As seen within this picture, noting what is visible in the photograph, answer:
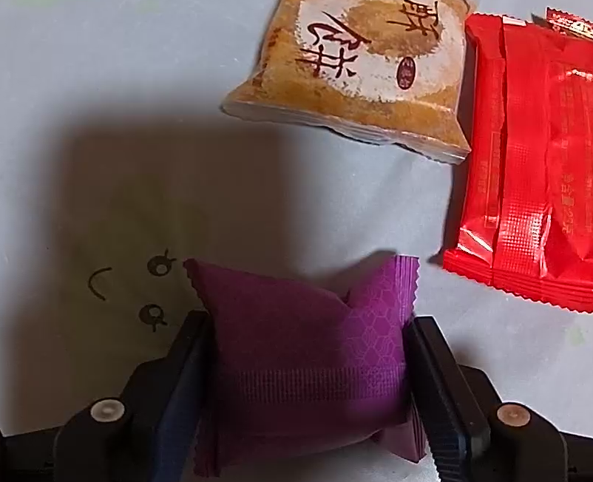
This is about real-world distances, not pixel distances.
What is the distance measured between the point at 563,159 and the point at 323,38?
0.279ft

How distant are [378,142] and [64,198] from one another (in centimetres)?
10.1

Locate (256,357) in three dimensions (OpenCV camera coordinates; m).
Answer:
(-0.009, 0.027, 0.101)

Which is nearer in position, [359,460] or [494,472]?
[494,472]

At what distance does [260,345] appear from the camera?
0.335 ft

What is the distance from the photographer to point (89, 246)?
0.416 ft

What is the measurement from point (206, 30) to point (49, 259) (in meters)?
0.096

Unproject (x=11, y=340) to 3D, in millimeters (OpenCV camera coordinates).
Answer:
(-87, 32, 117)

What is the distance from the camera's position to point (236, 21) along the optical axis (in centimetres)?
15.2

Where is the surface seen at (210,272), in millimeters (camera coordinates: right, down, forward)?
(-22, 8, 113)

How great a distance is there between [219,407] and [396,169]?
8.9 cm

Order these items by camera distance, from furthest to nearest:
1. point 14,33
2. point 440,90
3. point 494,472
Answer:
point 14,33 > point 440,90 > point 494,472

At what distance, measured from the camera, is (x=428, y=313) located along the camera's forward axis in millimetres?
130

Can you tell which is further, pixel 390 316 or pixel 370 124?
pixel 370 124

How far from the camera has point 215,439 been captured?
0.339 ft

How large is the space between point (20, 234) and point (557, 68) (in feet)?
0.627

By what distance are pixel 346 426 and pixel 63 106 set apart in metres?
0.133

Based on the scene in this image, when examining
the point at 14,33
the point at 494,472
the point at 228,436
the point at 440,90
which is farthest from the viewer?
the point at 14,33

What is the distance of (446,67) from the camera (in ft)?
0.413

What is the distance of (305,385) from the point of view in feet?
0.328

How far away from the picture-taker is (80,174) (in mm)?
132

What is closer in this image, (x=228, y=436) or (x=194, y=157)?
(x=228, y=436)

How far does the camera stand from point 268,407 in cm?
10.0
